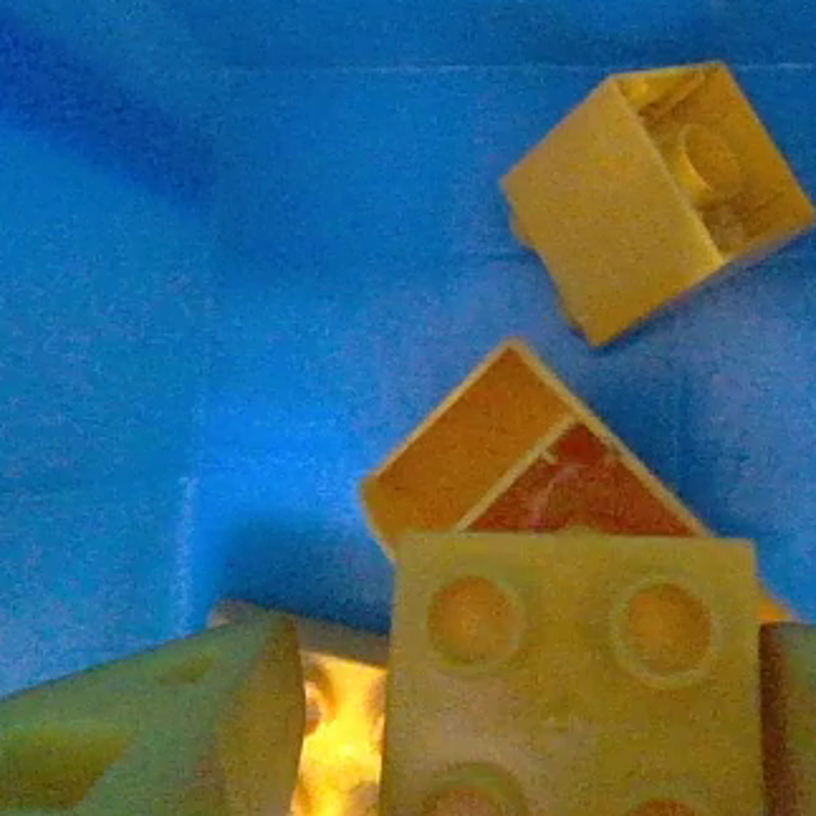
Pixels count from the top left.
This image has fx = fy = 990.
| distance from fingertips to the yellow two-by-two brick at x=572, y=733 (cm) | 1.2 |
